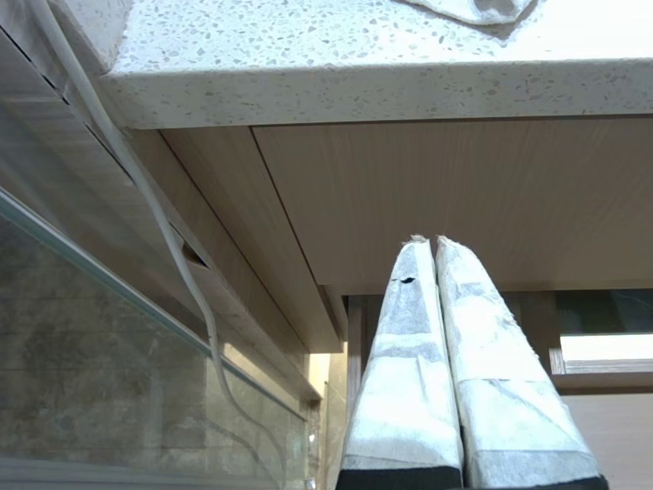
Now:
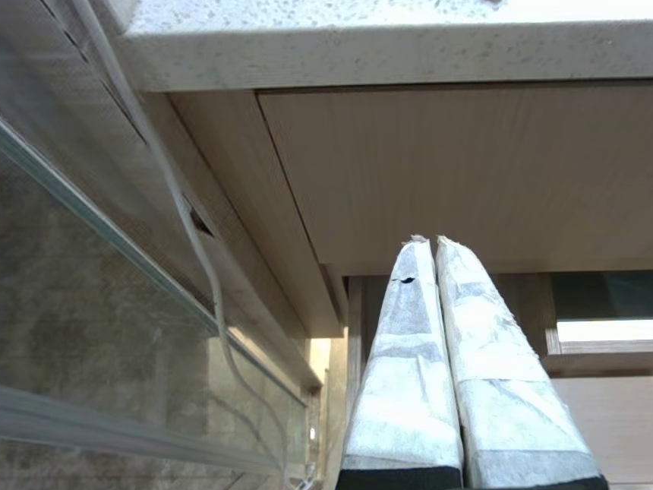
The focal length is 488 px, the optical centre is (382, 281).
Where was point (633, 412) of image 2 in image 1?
[638, 431]
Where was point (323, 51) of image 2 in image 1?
[319, 90]
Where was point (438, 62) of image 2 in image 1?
[442, 100]
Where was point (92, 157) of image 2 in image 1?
[77, 196]
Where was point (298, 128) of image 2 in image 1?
[294, 159]
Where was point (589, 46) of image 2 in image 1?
[602, 84]
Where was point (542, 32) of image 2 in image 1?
[553, 70]
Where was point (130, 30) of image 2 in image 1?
[114, 69]
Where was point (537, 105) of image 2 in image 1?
[545, 137]
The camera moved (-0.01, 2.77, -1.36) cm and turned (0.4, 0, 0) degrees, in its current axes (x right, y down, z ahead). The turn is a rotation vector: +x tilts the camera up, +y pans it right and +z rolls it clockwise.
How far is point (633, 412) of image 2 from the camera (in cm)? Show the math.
Same point in image 1: (638, 431)
Lens distortion: small
With the camera's turn undone = (638, 431) rotated by (-0.4, 0, 0) degrees = (639, 435)
Disparity in y = 435 - 412 = 23 px
Pixels from centre = 435 - 281 = 154 px
Depth = (focal length * move down - pixels from centre * move ahead) / disparity = (488 * 2.77 - 154 * (-1.36)) / 23 = (1351.76 - (-209.44)) / 23 = 1561.2 / 23 = 67.9 cm
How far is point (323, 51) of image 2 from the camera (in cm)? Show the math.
Same point in image 1: (319, 90)
Lens distortion: small
With the camera's turn undone = (319, 90) rotated by (-0.4, 0, 0) degrees = (319, 94)
Disparity in y = 94 - 51 = 43 px
Pixels from centre = 94 - 281 = -187 px
Depth = (focal length * move down - pixels from centre * move ahead) / disparity = (488 * 2.77 - (-187) * (-1.36)) / 43 = (1351.76 - 254.32) / 43 = 1097.44 / 43 = 25.5 cm
